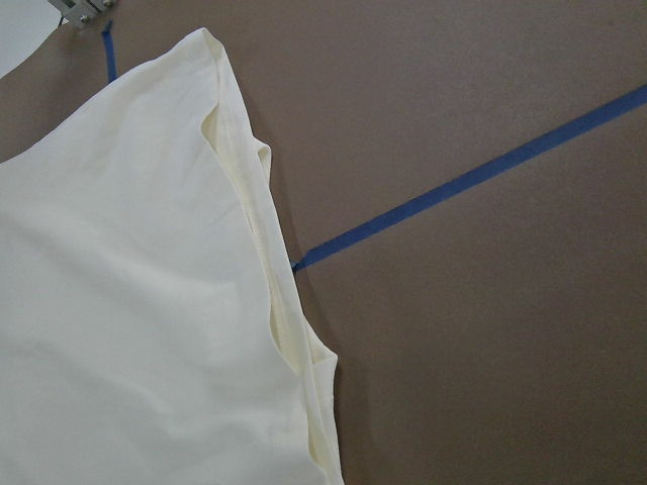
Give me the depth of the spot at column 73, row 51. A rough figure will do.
About 52 cm from the camera.
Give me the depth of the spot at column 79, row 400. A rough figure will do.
About 34 cm from the camera.
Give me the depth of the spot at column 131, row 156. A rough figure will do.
About 42 cm from the camera.
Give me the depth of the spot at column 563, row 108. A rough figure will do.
About 27 cm from the camera.
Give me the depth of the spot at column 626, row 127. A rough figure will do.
About 25 cm from the camera.
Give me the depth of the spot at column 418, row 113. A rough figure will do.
About 31 cm from the camera.
